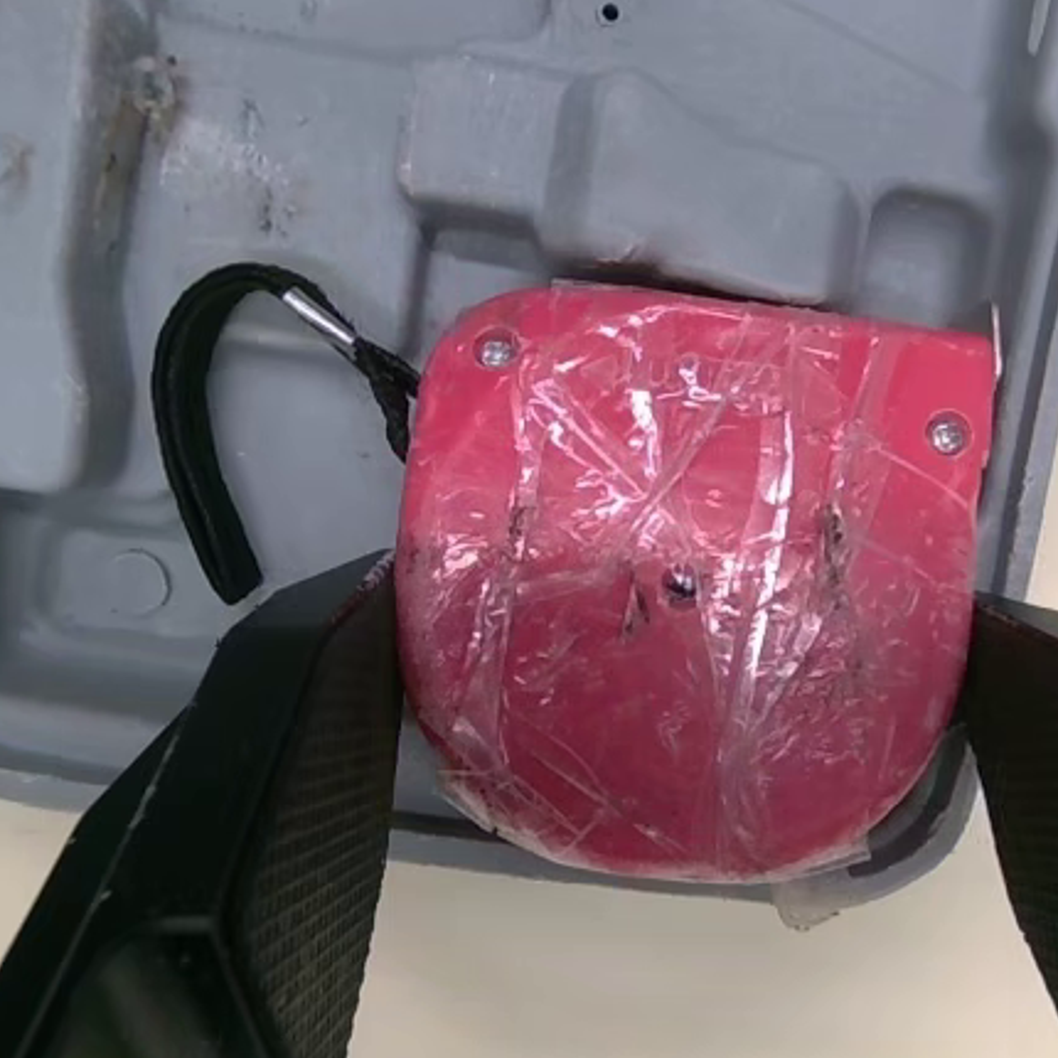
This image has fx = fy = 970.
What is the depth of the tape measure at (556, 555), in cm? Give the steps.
True span ≈ 5.5 cm
Endpoints: (525, 844), (585, 286)
Span in pixels = sqrt((585 - 525)^2 + (844 - 286)^2) = 561 px
Distance from the camera = focal length * true span / span in pixels = 970 * 5.5 / 561 = 9.5 cm
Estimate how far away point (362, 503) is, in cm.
11.2
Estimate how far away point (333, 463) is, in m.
0.111
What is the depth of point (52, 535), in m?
0.107
